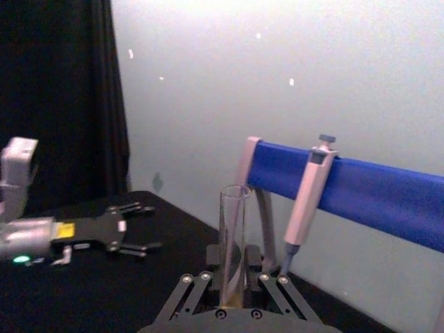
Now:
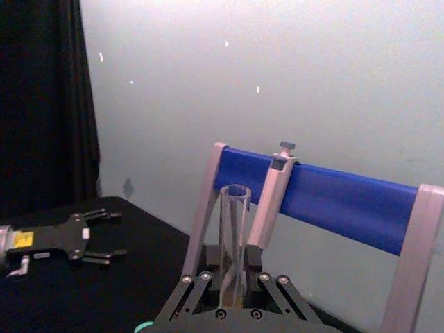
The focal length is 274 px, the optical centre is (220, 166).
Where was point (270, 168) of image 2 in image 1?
[309, 163]
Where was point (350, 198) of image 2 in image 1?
[396, 194]
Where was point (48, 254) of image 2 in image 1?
[88, 245]
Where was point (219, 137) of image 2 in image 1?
[253, 131]
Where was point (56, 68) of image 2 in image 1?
[88, 66]
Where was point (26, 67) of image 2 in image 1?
[61, 66]
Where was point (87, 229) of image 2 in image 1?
[123, 222]
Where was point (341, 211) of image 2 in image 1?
[386, 208]
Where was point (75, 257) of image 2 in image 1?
[112, 248]
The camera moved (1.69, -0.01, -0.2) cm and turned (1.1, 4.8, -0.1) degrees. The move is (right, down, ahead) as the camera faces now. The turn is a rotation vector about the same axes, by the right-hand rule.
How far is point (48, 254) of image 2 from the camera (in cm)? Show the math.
Match in image 1: (88, 245)
Lens distortion: small
Corrected for the turn = (88, 245) rotated by (-1.1, -4.8, 0.1) degrees = (57, 254)
Disparity in x = 57 - 48 = 9 px, too small to triangulate
Depth ≈ 37.5 cm
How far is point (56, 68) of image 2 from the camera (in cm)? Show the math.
Match in image 1: (88, 66)
Lens distortion: small
Corrected for the turn = (88, 66) rotated by (-1.1, -4.8, 0.1) degrees = (60, 67)
Disparity in x = 60 - 56 = 4 px, too small to triangulate
Depth ≈ 89.2 cm
